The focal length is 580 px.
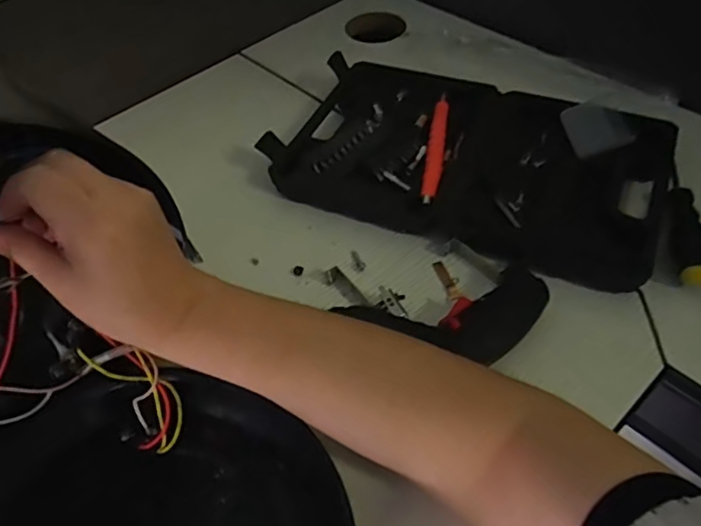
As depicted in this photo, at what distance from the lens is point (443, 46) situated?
0.69 meters

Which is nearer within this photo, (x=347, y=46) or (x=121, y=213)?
(x=121, y=213)

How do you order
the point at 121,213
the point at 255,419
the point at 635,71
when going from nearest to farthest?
the point at 121,213
the point at 255,419
the point at 635,71

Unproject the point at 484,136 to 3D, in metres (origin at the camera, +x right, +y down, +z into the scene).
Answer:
(0.133, -0.126, 0.577)

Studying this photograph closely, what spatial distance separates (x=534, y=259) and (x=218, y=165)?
33.2cm

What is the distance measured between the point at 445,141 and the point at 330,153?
0.368 feet

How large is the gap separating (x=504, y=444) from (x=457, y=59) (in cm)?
51.2

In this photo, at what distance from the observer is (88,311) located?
0.960 ft

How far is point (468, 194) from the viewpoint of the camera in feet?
1.74

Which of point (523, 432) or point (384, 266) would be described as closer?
point (523, 432)

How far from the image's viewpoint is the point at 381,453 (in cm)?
33.5

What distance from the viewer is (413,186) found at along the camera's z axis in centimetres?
53.2

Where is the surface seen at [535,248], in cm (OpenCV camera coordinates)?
(15.5, -1.2, 48.9)

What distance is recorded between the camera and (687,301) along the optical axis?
1.484 ft

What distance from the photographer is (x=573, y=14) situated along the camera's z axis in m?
0.71

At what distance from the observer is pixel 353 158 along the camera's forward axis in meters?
0.56

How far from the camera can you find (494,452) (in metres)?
0.31

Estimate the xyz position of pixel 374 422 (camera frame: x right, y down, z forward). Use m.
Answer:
(0.013, 0.089, 0.324)

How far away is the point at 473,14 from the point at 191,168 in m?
0.50

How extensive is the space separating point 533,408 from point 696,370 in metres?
0.21

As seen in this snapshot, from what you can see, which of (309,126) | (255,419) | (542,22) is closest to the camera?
(255,419)

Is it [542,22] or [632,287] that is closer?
[632,287]

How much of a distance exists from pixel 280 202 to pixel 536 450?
13.17 inches
